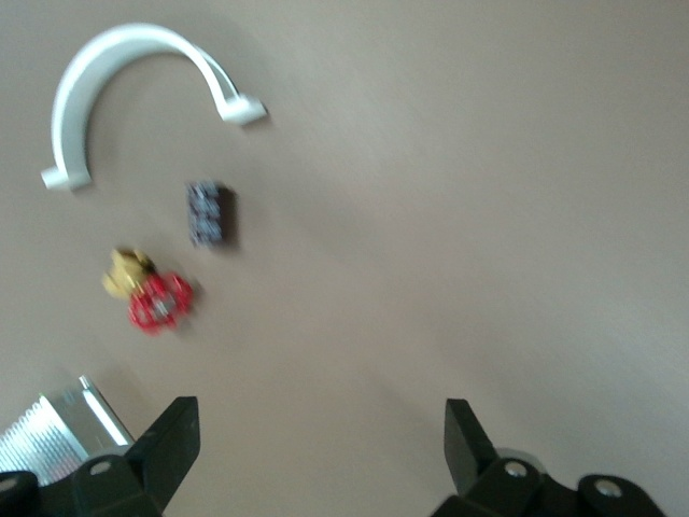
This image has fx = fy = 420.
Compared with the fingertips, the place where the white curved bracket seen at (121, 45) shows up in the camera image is higher.
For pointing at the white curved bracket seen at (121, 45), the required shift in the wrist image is up.
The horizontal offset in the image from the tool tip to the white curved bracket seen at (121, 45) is 0.17m to the left.
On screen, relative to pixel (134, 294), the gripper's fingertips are lower.
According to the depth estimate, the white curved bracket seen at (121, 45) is 0.33m from the camera.
